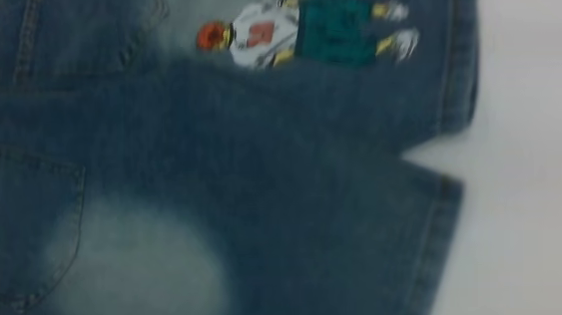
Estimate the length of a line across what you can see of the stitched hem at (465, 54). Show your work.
True size ≈ 1.9 cm
Opposite edges: (448, 53), (477, 55)
Apparent size = √((477 - 448)² + (55 - 53)²) = 29 px
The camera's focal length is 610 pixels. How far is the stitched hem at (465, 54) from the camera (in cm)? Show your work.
Depth = focal length · true size / apparent size = 610 · 1.9 / 29 = 40.0 cm
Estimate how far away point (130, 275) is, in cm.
41.9
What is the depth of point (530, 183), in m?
0.365
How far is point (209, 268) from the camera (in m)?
0.403
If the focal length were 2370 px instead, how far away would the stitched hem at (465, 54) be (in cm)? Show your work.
Depth = focal length · true size / apparent size = 2370 · 1.9 / 29 = 155.3 cm
